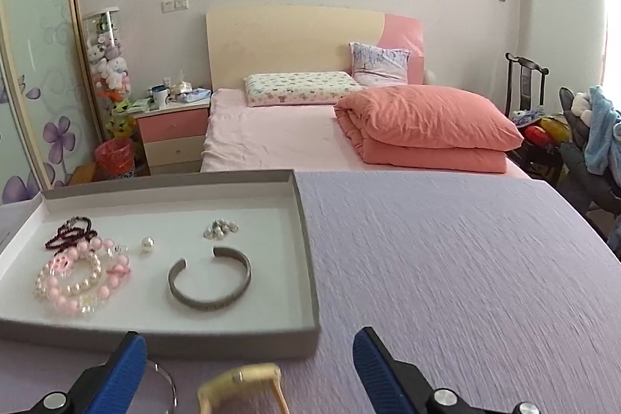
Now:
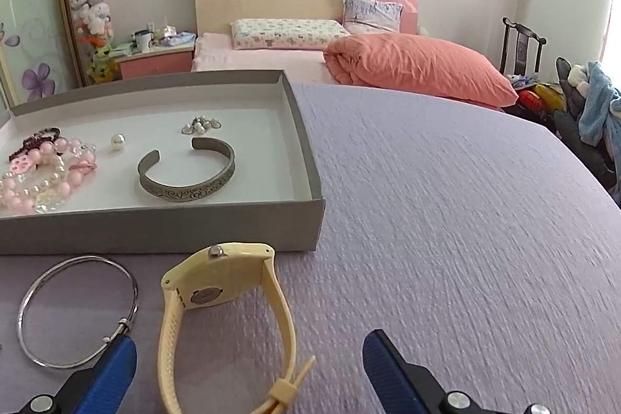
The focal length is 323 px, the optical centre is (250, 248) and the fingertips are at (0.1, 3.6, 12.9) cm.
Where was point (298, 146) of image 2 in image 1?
[305, 263]
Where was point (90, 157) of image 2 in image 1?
[124, 261]
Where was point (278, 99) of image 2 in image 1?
[289, 197]
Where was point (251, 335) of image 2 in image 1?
out of view
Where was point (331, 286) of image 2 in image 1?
[326, 387]
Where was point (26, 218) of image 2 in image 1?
[79, 330]
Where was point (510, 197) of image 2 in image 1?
[499, 280]
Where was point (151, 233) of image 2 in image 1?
[185, 348]
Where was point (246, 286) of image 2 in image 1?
[260, 391]
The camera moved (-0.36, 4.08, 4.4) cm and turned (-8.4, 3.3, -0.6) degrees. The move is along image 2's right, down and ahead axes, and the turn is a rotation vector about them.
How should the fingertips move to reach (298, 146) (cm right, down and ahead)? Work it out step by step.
Same point in image 1: (305, 263)
Lens distortion: too large to triangulate
Depth ≈ 20.6 cm
Right of the camera ≈ 3.2 cm
Down from the camera ≈ -6.8 cm
Offset = (right, down, depth) - fingertips = (3.2, -6.8, 20.6) - (0.1, 3.6, 12.9) = (3.1, -10.4, 7.7) cm
Between the fingers? no
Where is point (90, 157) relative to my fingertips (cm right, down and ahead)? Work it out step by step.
Same point in image 1: (124, 261)
Lens distortion: too large to triangulate
Depth ≈ 22.4 cm
Right of the camera ≈ -12.6 cm
Down from the camera ≈ -7.2 cm
Offset = (right, down, depth) - fingertips = (-12.6, -7.2, 22.4) - (0.1, 3.6, 12.9) = (-12.7, -10.8, 9.5) cm
Between the fingers? no
